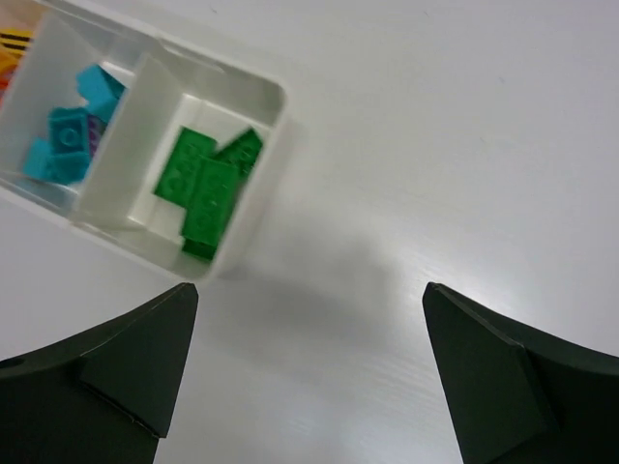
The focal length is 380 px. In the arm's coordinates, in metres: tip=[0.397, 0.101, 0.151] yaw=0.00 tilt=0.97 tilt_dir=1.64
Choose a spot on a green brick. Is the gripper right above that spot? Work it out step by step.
Green brick: pixel (194, 147)
Where the gripper would land: (333, 285)
Gap right in the picture ≈ -0.115 m
Gap up in the picture ≈ 0.117 m
Picture right, in the arm's axes = (cos(yaw), sin(yaw)) = (cos(0.00), sin(0.00)) = (1.000, 0.000)
Picture up, in the arm's axes = (-sin(yaw), cos(yaw)) = (0.000, 1.000)
Move = gap right · picture right + gap up · picture up = -0.115 · (1.000, 0.000) + 0.117 · (0.000, 1.000) = (-0.115, 0.117) m
New position = tip + move = (0.397, 0.101) + (-0.115, 0.117) = (0.282, 0.218) m
Length of the move = √((-0.115)² + 0.117²) = 0.164 m
Lined up (within 0.02 m)? 0.164 ≥ 0.02, so no
